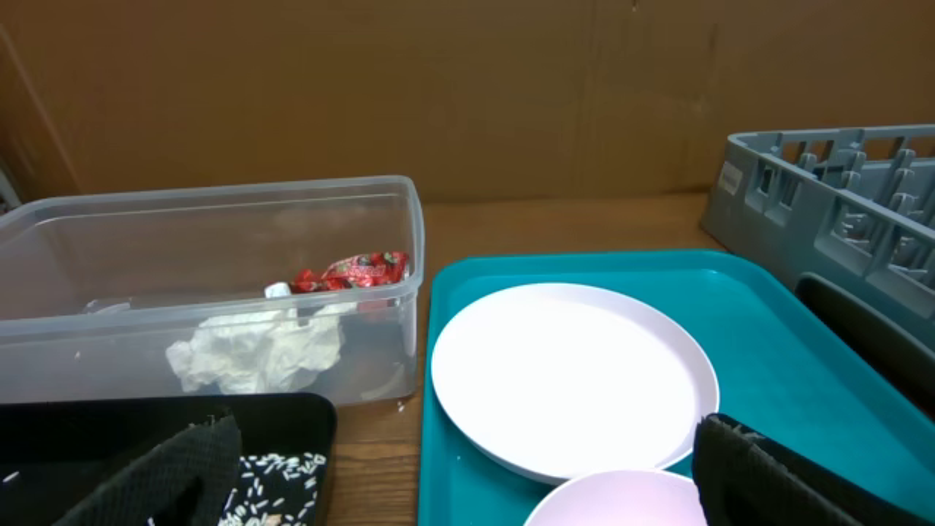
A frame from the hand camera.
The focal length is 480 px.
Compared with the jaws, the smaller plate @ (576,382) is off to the right.
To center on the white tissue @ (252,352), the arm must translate left.
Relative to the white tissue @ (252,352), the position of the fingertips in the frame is lower.
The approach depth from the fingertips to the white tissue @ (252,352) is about 6.2 inches.
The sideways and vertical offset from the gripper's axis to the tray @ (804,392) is 9.1 inches to the right and 5.8 inches down.
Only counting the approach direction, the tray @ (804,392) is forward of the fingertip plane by 7.1 inches.
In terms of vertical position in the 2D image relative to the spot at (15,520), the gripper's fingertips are further up.
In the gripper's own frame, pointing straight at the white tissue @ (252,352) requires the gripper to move down.
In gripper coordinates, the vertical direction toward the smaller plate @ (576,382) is down.
